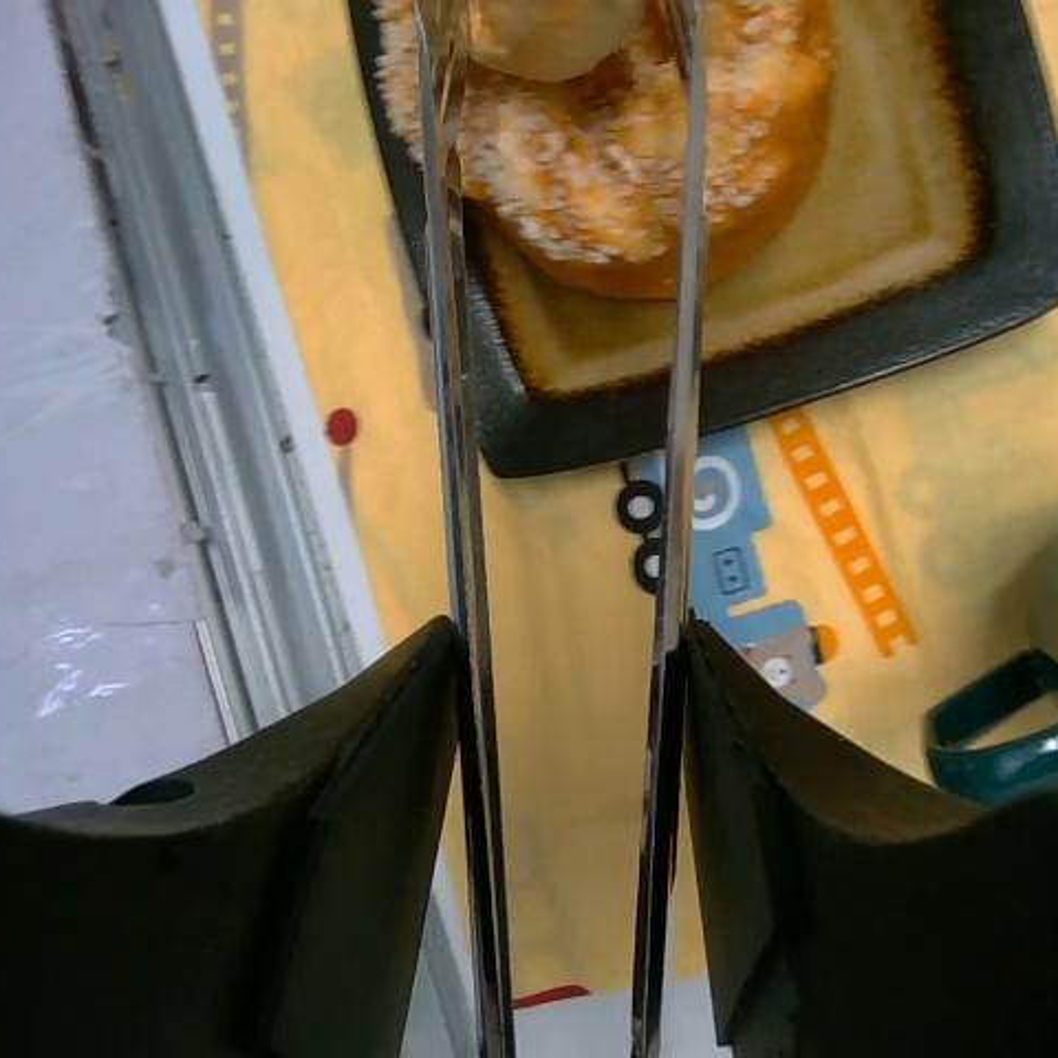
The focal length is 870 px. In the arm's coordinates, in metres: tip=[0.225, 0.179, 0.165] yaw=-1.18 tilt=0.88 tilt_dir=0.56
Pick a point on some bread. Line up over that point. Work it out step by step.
Bread: pixel (574, 164)
Going straight down, the gripper lands at: (675, 581)
Offset right in the image ≈ -0.016 m
Offset up in the image ≈ 0.108 m
Image right, in the arm's axes = (cos(yaw), sin(yaw)) = (cos(-1.18), sin(-1.18)) = (0.381, -0.925)
Image up, in the arm's axes = (-sin(yaw), cos(yaw)) = (0.925, 0.381)
Move = offset right × image right + offset up × image up = -0.016 × (0.381, -0.925) + 0.108 × (0.925, 0.381) = (0.094, 0.056) m
Target = tip + move = (0.225, 0.179) + (0.094, 0.056) = (0.319, 0.235) m
Distance to move = √(0.094² + 0.056²) = 0.109 m
Lined up before moving (within 0.02 m)? 0.109 ≥ 0.02, so no
